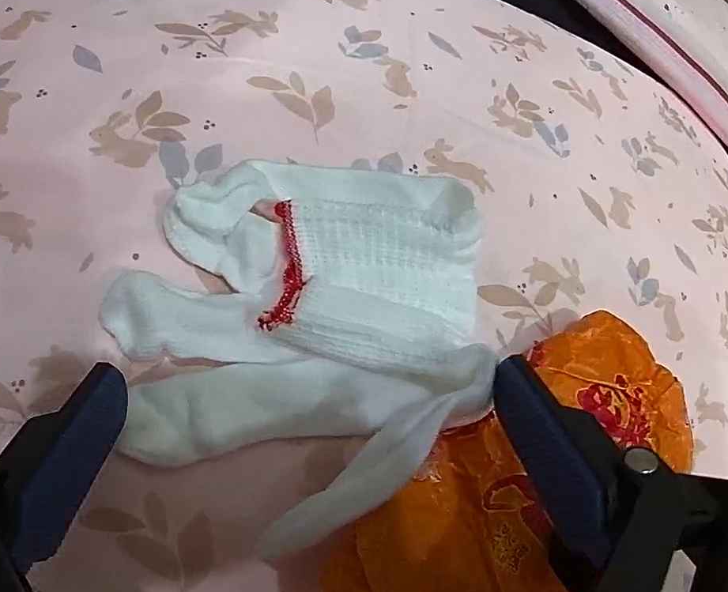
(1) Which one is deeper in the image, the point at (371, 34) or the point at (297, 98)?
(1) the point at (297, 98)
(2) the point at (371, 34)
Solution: 2
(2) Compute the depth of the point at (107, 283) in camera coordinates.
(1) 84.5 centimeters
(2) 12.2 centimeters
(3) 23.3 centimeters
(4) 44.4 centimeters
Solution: 2
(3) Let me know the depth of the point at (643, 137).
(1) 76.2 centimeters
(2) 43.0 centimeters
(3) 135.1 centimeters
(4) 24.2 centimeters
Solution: 4
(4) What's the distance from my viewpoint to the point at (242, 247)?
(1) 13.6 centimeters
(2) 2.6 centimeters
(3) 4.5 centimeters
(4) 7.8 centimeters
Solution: 1
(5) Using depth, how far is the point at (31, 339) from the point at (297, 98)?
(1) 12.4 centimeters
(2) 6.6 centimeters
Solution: 1
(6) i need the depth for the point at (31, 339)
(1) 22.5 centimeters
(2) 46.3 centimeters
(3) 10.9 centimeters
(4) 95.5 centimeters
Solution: 3
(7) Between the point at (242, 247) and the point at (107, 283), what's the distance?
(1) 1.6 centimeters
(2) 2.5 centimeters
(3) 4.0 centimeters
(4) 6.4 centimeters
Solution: 3
